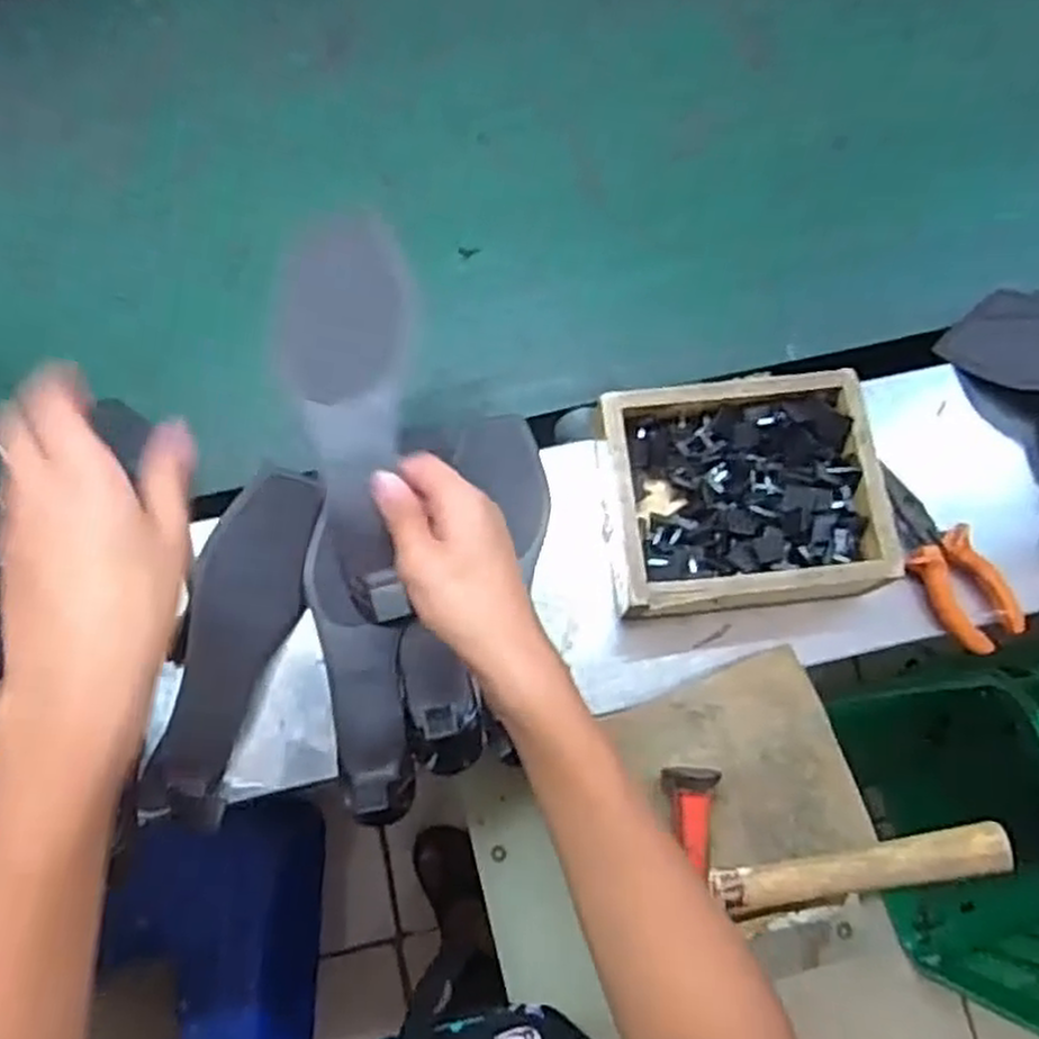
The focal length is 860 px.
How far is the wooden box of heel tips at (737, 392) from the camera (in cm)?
59.3
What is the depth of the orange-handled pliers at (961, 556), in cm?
61.4
